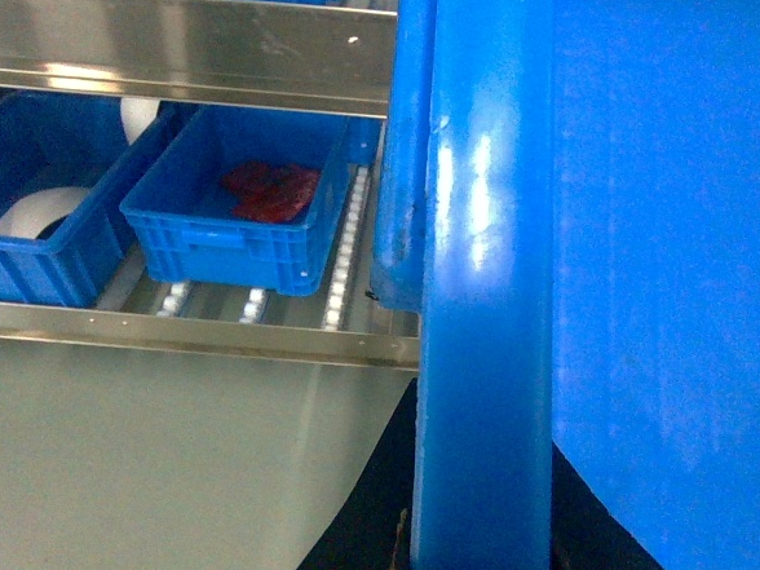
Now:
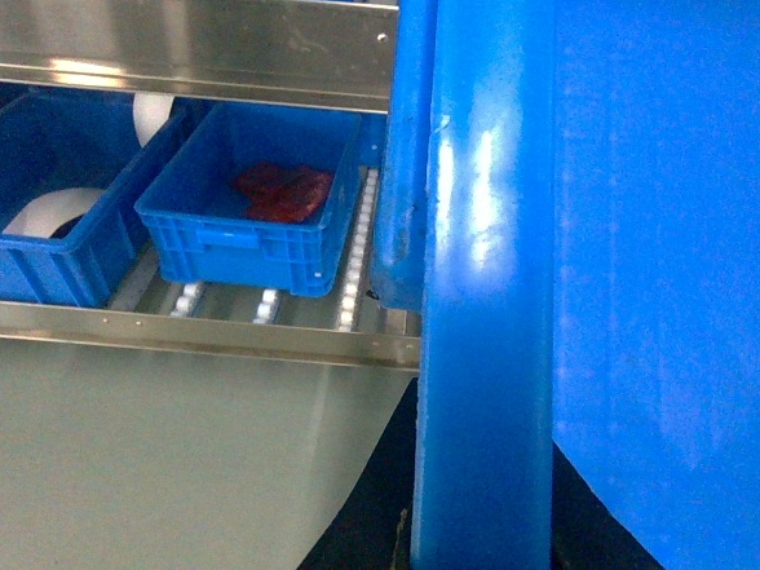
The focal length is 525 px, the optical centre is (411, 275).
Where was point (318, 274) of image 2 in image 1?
[304, 273]
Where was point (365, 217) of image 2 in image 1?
[353, 216]
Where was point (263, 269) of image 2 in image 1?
[249, 268]
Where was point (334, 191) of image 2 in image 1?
[320, 190]
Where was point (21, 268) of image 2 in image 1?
[6, 268]
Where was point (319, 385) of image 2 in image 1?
[310, 384]
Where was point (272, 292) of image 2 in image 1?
[258, 292]
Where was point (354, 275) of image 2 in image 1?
[342, 274]
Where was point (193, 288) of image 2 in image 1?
[180, 288]
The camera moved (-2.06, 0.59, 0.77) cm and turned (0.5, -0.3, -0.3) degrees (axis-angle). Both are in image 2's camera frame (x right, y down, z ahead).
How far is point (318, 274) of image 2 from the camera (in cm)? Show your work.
Same point in image 1: (304, 273)
Lens distortion: small
Without the rotation = (304, 273) rotated by (-0.5, 0.3, 0.3) degrees = (307, 277)
Shift in x = 307 - 318 = -11 px
Pixels from centre = 307 - 411 = -104 px
Depth = (focal length * move right - pixels from centre * move ahead) / shift = (525 * (-2.06) - (-104) * 0.77) / (-11) = (-1081.5 - (-80.08)) / (-11) = -1001.42 / (-11) = 91.0 cm
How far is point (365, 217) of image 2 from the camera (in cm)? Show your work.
Same point in image 1: (353, 216)
Lens distortion: small
Without the rotation = (353, 216) rotated by (-0.5, 0.3, 0.3) degrees = (356, 220)
Shift in x = 356 - 365 = -9 px, too small to triangulate
Depth: about 113.4 cm
